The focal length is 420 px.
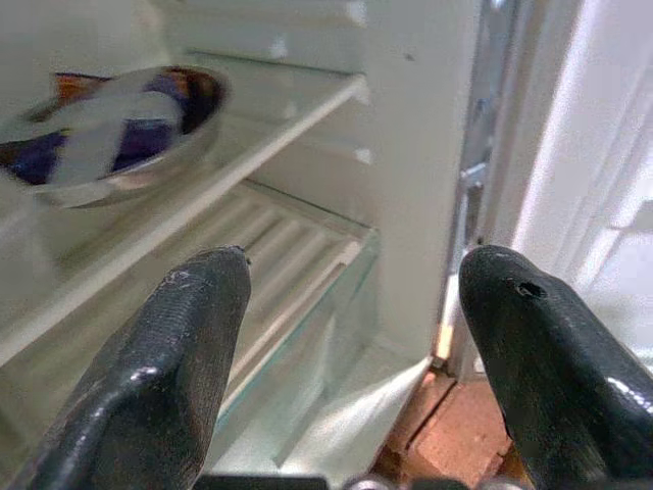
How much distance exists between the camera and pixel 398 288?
52.8 centimetres

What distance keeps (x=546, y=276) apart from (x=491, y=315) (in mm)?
14

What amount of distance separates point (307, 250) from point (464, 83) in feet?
0.717

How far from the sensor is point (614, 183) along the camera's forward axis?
289 millimetres

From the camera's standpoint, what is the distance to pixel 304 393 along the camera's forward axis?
0.498 meters

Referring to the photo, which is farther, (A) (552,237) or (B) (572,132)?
(A) (552,237)

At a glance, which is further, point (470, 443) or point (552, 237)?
point (470, 443)

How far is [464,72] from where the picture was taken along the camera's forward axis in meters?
0.305

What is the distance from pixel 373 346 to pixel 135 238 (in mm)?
449

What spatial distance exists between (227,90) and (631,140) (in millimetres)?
276

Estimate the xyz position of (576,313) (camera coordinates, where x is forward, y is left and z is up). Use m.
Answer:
(0.066, -0.040, -0.011)

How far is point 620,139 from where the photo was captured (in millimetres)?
269

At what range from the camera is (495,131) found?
0.325 meters

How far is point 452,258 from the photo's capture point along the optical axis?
0.448 meters

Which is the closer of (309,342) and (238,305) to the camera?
(238,305)

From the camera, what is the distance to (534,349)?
0.070 metres

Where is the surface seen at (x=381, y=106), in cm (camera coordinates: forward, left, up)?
(36.0, -4.6, 11.8)
